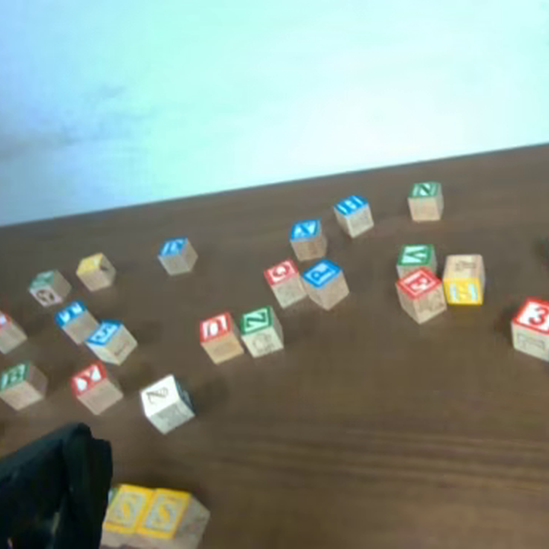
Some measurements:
- Set the gripper width for the red-lettered cube @ x=418, y=287: how wide is it in cm?
= 4.0
- How far away from the viewer does the yellow cube @ x=462, y=276 sit in cm?
= 41.6
- What does the yellow cube @ x=462, y=276 measure across in cm?
= 3.4
- Compute the depth of the red-lettered cube @ x=418, y=287 in camera coordinates. Give it in cm.
= 42.0
